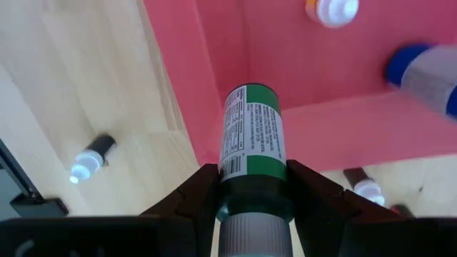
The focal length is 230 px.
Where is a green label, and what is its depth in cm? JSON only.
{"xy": [251, 135], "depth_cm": 10.0}
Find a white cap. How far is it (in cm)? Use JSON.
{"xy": [255, 237], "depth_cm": 7.2}
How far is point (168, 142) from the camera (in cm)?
21.3
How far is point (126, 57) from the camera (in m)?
0.173
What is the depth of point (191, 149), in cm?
21.7
